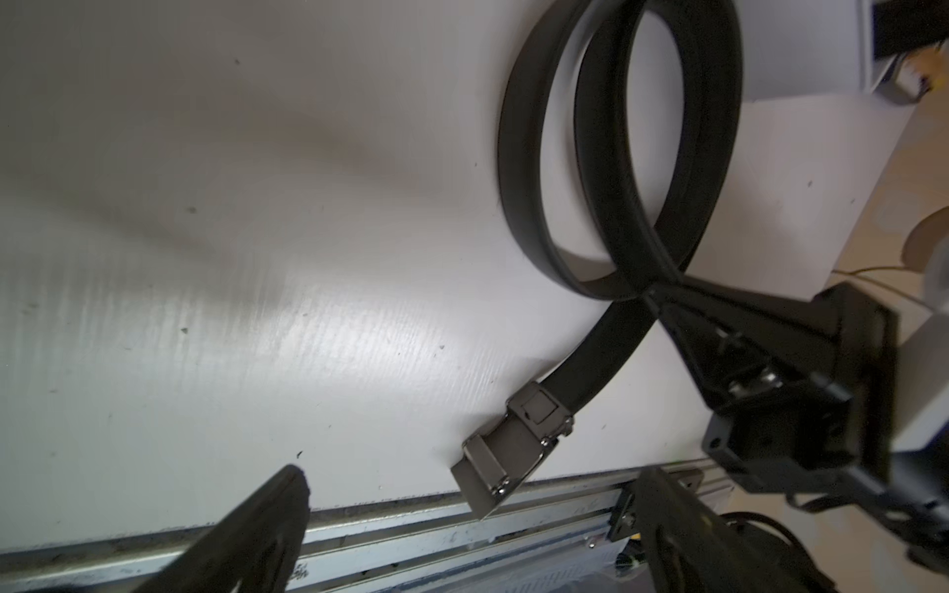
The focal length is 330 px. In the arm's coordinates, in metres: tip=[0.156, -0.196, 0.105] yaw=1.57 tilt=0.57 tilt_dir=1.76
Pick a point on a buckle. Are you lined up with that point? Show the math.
Buckle: at (513, 451)
Where the gripper would land: (376, 341)
Gap right in the picture ≈ 0.073 m
Gap up in the picture ≈ -0.086 m
Picture right, in the arm's axes = (cos(yaw), sin(yaw)) = (cos(1.57), sin(1.57)) = (0.001, 1.000)
Picture up, in the arm's axes = (-sin(yaw), cos(yaw)) = (-1.000, 0.001)
Move = gap right × picture right + gap up × picture up = 0.073 × (0.001, 1.000) + (-0.086) × (-1.000, 0.001) = (0.086, 0.073) m
Target = tip + move = (0.156, -0.196) + (0.086, 0.073) = (0.242, -0.123) m
Distance to move = √(0.086² + 0.073²) = 0.113 m
Lined up (within 0.02 m)? 0.113 ≥ 0.02, so no
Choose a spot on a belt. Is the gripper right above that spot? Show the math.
Belt: at (522, 169)
Where the gripper would land: (376, 341)
Gap right in the picture ≈ 0.074 m
Gap up in the picture ≈ 0.077 m
Picture right, in the arm's axes = (cos(yaw), sin(yaw)) = (cos(1.57), sin(1.57)) = (0.001, 1.000)
Picture up, in the arm's axes = (-sin(yaw), cos(yaw)) = (-1.000, 0.001)
Move = gap right × picture right + gap up × picture up = 0.074 × (0.001, 1.000) + 0.077 × (-1.000, 0.001) = (-0.077, 0.074) m
Target = tip + move = (0.156, -0.196) + (-0.077, 0.074) = (0.079, -0.122) m
Distance to move = √((-0.077)² + 0.074²) = 0.107 m
Lined up (within 0.02 m)? 0.107 ≥ 0.02, so no
